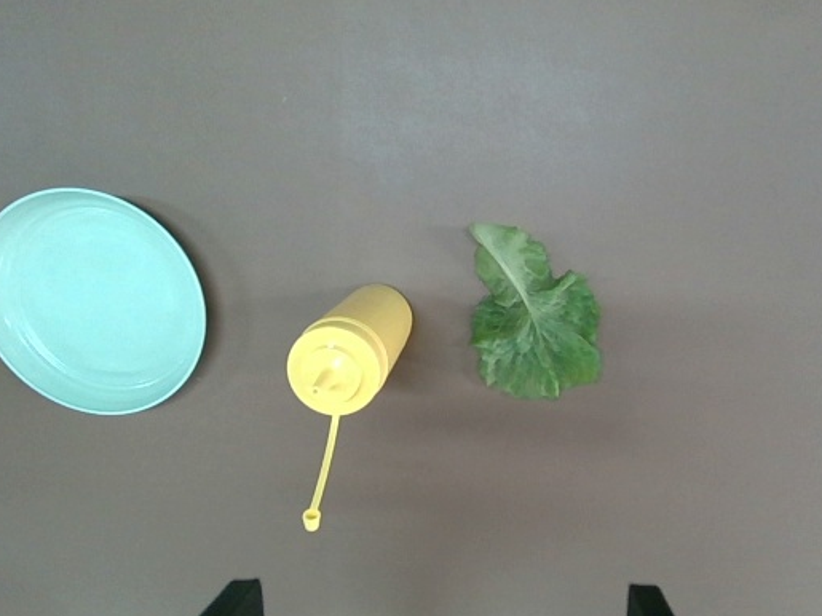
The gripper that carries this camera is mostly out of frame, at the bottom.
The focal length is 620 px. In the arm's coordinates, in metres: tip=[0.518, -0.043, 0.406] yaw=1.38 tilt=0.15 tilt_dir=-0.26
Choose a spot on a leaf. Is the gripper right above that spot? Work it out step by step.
Leaf: pixel (537, 326)
Spot straight below the gripper: (479, 319)
Offset right in the image: about 0.051 m
Offset up in the image: about -0.005 m
Image right, in the arm's axes = (cos(yaw), sin(yaw)) = (cos(1.38), sin(1.38)) = (0.190, 0.982)
Image up, in the arm's axes = (-sin(yaw), cos(yaw)) = (-0.982, 0.190)
Move = offset right * image right + offset up * image up = 0.051 * (0.190, 0.982) + (-0.005) * (-0.982, 0.190) = (0.015, 0.049) m
New position = tip + move = (0.518, -0.043) + (0.015, 0.049) = (0.533, 0.006) m
Distance to move = sqrt(0.015^2 + 0.049^2) = 0.051 m
Lined up (within 0.02 m)? 0.051 >= 0.02, so no
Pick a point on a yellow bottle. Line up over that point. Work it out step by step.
Yellow bottle: pixel (340, 361)
Spot straight below the gripper: (479, 319)
Offset right in the image: about -0.085 m
Offset up in the image: about 0.005 m (as if seen from straight overhead; perspective puts the point's pixel below the landing spot)
Image right, in the arm's axes = (cos(yaw), sin(yaw)) = (cos(1.38), sin(1.38)) = (0.190, 0.982)
Image up, in the arm's axes = (-sin(yaw), cos(yaw)) = (-0.982, 0.190)
Move = offset right * image right + offset up * image up = -0.085 * (0.190, 0.982) + 0.005 * (-0.982, 0.190) = (-0.021, -0.083) m
New position = tip + move = (0.518, -0.043) + (-0.021, -0.083) = (0.497, -0.126) m
Distance to move = sqrt((-0.021)^2 + (-0.083)^2) = 0.086 m
Lined up before moving (within 0.02 m)? 0.086 >= 0.02, so no
